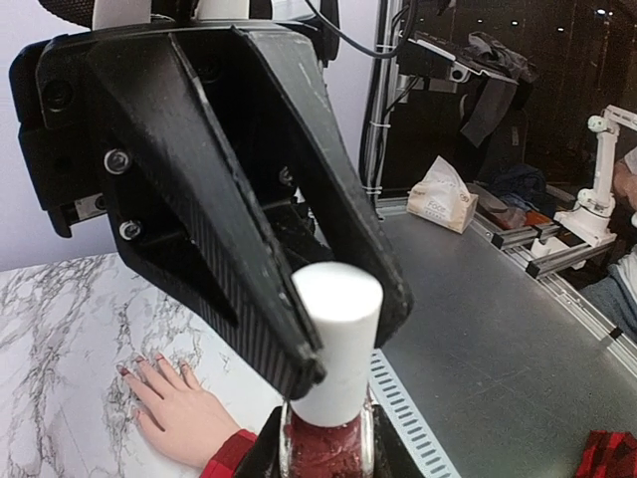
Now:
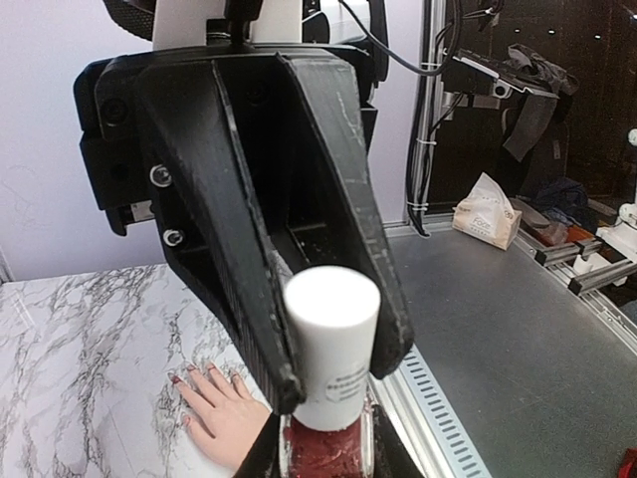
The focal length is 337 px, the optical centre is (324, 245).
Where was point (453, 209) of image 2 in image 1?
[407, 193]
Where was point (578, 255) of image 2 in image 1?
[536, 239]
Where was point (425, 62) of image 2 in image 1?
[380, 44]
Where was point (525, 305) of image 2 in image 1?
[481, 288]
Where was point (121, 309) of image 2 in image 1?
[71, 301]
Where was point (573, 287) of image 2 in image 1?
[531, 270]
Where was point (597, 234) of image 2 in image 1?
[555, 218]
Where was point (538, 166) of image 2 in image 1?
[496, 152]
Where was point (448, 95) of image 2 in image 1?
[403, 77]
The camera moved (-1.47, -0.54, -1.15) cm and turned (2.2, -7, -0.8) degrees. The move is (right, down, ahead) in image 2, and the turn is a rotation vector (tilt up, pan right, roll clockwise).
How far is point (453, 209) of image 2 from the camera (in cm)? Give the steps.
In image 1: (407, 193)
Lens distortion: too large to triangulate
Estimated depth ≈ 78.6 cm
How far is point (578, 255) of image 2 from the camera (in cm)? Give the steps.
In image 1: (536, 239)
Lens distortion: too large to triangulate
Estimated depth ≈ 61.6 cm
